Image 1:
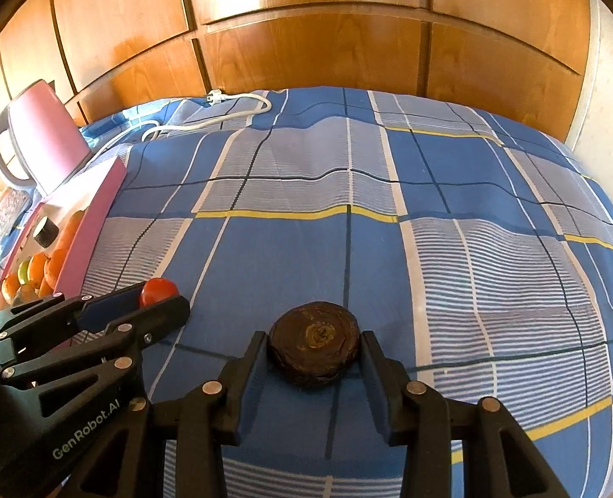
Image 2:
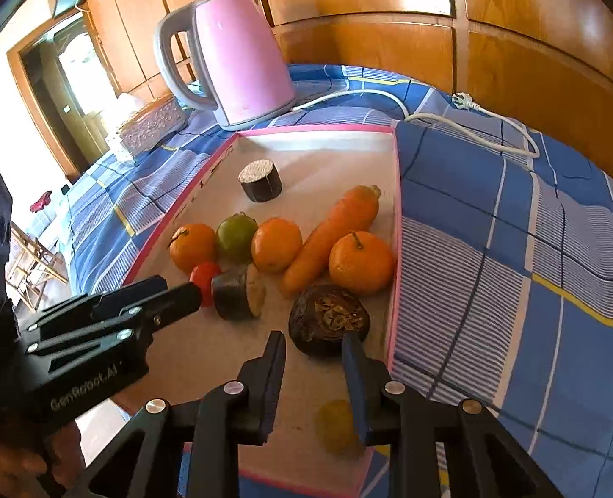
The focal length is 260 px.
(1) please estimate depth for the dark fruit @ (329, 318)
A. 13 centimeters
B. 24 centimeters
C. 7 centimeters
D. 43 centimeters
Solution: A
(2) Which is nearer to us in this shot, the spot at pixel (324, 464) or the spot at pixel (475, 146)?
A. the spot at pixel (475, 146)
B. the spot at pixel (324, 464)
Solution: B
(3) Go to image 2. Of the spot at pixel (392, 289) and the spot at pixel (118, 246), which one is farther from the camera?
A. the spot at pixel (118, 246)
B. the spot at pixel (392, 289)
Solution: A
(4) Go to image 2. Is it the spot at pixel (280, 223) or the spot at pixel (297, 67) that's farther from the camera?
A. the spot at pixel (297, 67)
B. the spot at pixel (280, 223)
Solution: A
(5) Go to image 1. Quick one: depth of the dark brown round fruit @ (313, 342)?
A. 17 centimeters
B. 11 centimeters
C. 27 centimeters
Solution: B
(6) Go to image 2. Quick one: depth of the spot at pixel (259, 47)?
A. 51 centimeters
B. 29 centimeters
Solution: B
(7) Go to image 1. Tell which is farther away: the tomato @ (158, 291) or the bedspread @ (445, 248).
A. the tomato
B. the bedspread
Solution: B
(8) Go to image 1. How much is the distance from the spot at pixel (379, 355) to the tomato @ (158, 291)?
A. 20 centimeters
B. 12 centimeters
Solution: B
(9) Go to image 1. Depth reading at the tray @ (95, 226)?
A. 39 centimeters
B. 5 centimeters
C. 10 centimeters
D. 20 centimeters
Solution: D
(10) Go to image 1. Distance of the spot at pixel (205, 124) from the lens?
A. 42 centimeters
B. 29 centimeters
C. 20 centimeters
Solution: B
